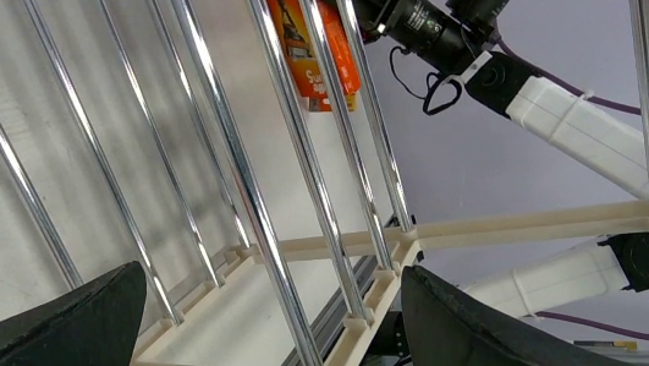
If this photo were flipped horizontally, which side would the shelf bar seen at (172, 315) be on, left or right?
Right.
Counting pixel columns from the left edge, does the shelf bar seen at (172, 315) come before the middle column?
Yes.
